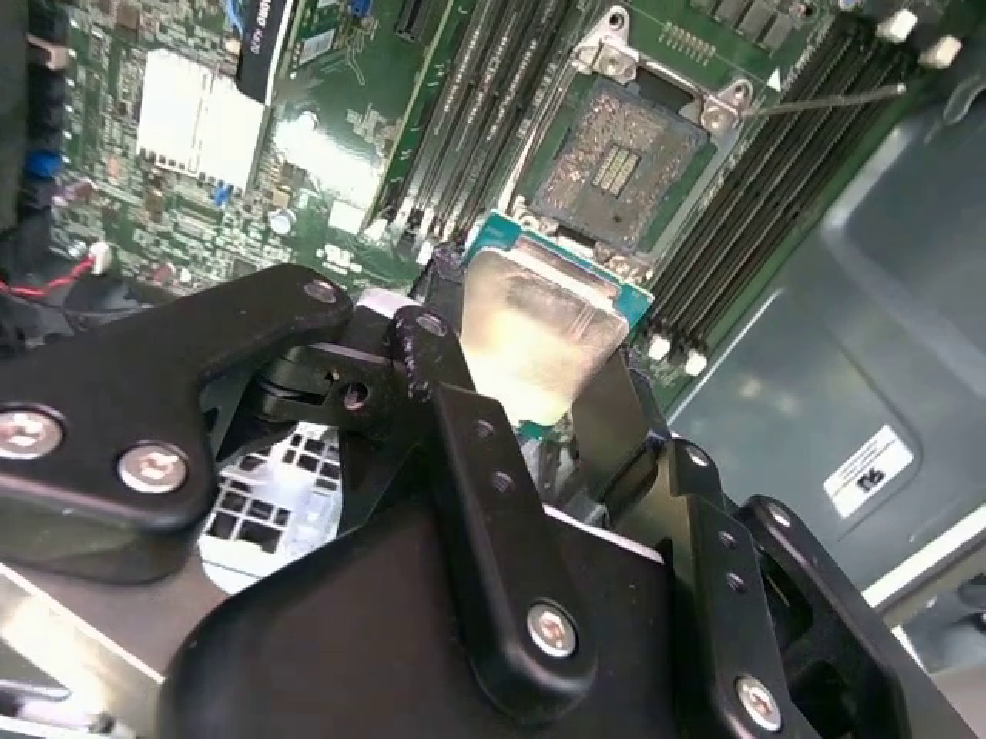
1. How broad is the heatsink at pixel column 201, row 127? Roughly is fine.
5 centimetres.
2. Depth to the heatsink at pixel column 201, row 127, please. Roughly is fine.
24 centimetres.
